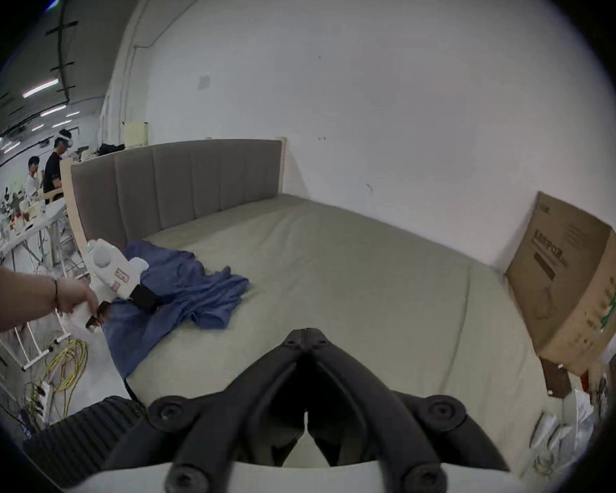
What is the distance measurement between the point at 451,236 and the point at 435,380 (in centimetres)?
83.1

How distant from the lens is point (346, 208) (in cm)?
113.9

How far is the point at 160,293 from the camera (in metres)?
0.386

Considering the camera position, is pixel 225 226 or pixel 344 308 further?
pixel 225 226

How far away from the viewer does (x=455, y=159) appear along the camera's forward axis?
719 mm

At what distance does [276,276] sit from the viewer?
1.718 feet

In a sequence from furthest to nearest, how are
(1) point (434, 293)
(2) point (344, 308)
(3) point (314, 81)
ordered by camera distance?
(3) point (314, 81) → (1) point (434, 293) → (2) point (344, 308)

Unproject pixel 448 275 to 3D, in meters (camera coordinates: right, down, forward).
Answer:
(0.542, 0.110, 0.628)

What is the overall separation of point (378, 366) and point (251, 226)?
0.666 meters

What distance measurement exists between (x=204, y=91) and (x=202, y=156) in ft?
4.461

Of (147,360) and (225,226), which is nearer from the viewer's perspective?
(147,360)

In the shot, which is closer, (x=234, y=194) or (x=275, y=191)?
(x=234, y=194)

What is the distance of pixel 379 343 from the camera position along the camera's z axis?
0.364 metres

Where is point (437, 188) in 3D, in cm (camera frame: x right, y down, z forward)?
(64.8, -29.2, 82.5)

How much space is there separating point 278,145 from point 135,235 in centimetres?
93.8

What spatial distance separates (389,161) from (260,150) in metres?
0.705

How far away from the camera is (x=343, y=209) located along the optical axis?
1.120 m

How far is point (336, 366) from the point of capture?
7.1 cm

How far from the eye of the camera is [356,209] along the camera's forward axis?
3.628ft

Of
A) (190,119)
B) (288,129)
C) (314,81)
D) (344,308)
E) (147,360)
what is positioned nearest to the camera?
(147,360)

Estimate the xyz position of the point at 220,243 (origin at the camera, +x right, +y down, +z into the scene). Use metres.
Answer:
(-0.304, -0.010, 0.639)

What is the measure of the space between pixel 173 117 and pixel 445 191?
2821mm

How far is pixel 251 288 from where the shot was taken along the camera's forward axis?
47.2cm
